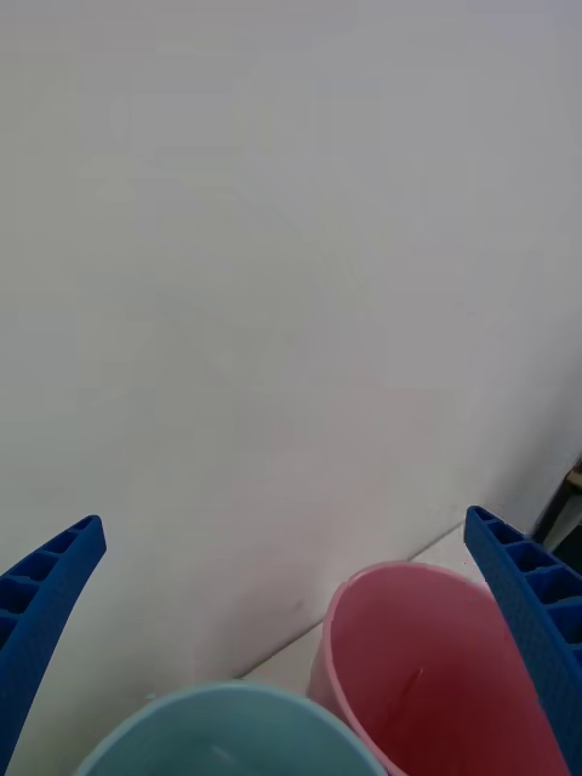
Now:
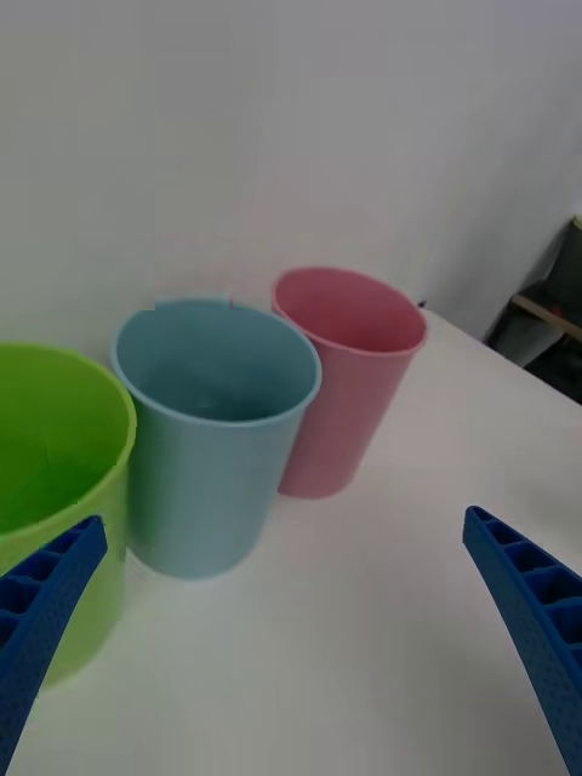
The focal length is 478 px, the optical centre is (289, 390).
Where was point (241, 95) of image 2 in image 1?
[280, 367]
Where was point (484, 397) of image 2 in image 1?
out of view
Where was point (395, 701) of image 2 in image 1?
out of view
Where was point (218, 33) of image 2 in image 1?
[253, 306]
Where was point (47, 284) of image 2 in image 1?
out of view
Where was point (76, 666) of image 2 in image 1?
out of view
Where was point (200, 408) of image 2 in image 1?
out of view
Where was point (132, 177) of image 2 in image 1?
[116, 496]
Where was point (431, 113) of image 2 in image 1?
[498, 341]
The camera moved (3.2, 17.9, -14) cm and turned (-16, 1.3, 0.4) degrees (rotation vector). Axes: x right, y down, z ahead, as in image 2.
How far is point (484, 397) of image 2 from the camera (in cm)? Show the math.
Match in image 1: out of view, so can't triangulate
Depth by eye ≈ 79.3 cm
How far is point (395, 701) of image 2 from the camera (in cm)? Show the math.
Match in image 1: out of view, so can't triangulate
Depth by eye ≈ 40.9 cm
